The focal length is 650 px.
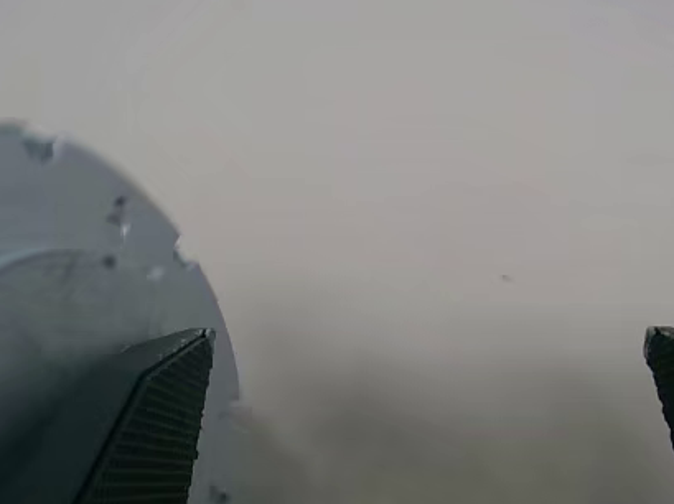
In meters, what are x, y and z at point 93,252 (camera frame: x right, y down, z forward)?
(-0.034, 0.000, 0.091)

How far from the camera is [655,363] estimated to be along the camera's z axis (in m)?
0.098

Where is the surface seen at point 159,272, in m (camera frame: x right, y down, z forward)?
(-0.028, 0.003, 0.104)

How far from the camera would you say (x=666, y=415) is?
0.096m

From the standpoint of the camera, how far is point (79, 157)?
0.094 m

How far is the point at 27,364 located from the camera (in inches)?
3.04

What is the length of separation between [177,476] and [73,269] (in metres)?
0.031

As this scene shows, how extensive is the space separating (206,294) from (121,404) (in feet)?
0.158

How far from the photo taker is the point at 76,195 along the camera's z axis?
9.1 centimetres

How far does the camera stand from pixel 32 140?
87mm

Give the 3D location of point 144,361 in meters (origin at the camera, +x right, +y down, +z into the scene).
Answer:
(-0.023, 0.013, 0.078)

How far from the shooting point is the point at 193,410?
0.292ft

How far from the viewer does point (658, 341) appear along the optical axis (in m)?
0.096

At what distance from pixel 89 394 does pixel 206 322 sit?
0.143 ft

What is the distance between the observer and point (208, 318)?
0.116m
